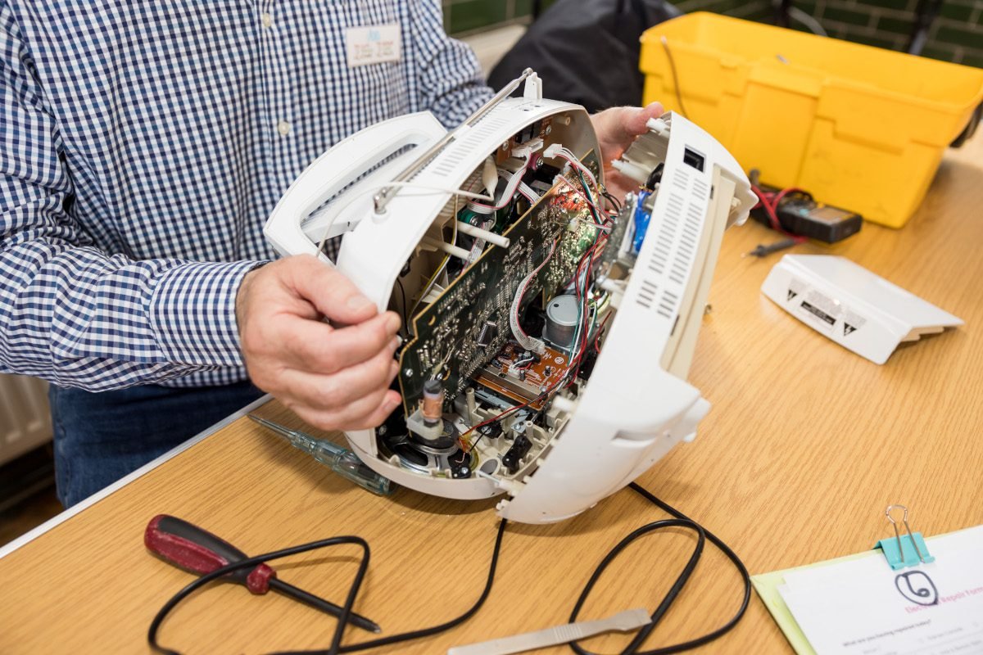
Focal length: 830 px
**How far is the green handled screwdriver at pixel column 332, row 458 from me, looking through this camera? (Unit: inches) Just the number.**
26.0

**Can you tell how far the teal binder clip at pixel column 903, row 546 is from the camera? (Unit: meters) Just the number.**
0.636

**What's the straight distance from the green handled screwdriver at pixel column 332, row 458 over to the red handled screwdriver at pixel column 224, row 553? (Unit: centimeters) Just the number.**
11.1

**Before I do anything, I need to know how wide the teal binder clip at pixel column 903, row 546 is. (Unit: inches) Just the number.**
1.5

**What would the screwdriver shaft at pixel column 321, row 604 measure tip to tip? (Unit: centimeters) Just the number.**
8.5

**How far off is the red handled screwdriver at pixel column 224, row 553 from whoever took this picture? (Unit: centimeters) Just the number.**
58.7

